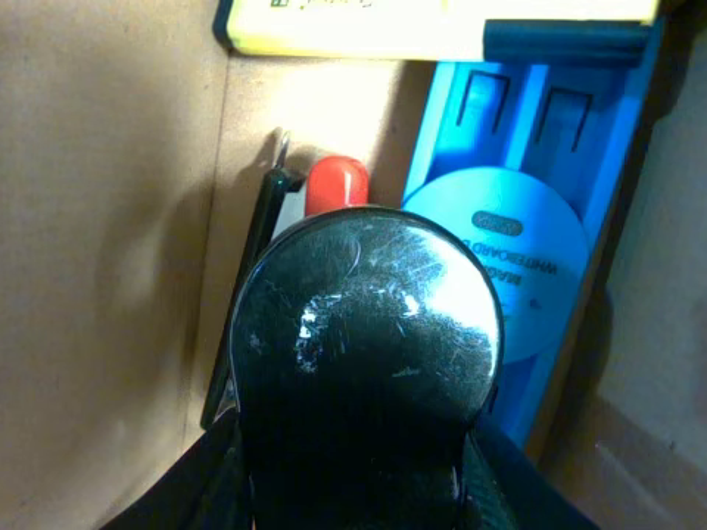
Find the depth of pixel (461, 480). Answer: 83 millimetres
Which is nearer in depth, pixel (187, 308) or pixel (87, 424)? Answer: pixel (87, 424)
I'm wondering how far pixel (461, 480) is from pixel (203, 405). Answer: 126 millimetres
